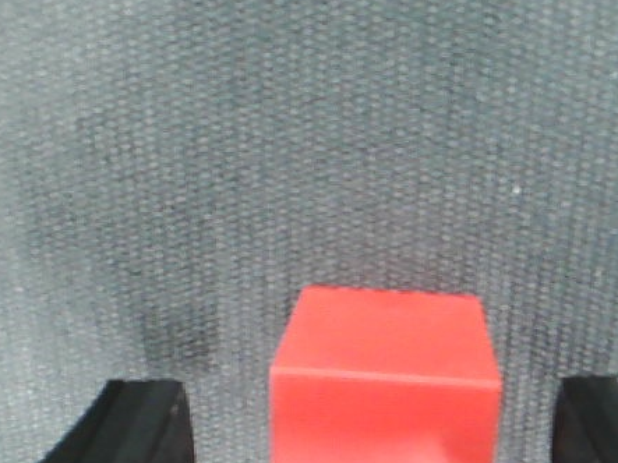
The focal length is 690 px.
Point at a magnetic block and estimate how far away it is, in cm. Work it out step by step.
Position in the image: (387, 378)
Endpoints: (271, 419), (495, 435)
Size in the image = sqrt((495 - 271)^2 + (435 - 419)^2) = 225 px
Actual size: about 3.3 cm
Distance from the camera = focal length * actual size / size in the image = 690 * 3.3 / 225 = 10.1 cm
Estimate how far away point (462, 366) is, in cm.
10.1
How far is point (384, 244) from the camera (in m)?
0.125
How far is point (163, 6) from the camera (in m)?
0.115
